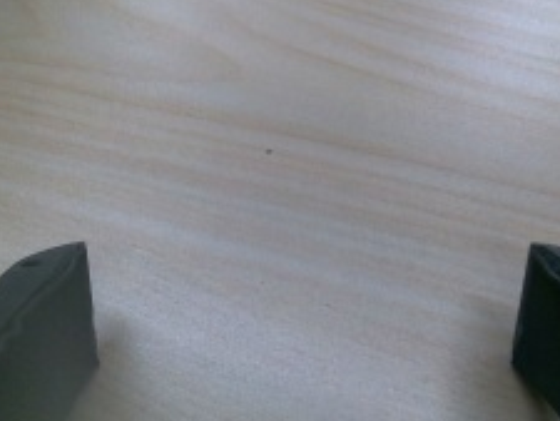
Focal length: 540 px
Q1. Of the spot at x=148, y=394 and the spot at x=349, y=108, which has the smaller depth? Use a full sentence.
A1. Between the spot at x=349, y=108 and the spot at x=148, y=394, the nearer to the camera turns out to be the spot at x=148, y=394.

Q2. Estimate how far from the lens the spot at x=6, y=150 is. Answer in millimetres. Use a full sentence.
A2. The spot at x=6, y=150 is at a depth of 126 mm.

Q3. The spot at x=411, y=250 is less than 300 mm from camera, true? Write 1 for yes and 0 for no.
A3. 1

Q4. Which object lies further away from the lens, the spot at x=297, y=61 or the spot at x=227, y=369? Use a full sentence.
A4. Given the spot at x=297, y=61 and the spot at x=227, y=369, the farther one from the lens is the spot at x=297, y=61.

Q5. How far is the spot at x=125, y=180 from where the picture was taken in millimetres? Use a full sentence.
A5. From where the picture was taken, the spot at x=125, y=180 is about 122 mm away.

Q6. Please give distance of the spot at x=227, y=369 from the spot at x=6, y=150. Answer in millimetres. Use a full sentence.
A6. The distance from the spot at x=227, y=369 to the spot at x=6, y=150 is 75 mm.

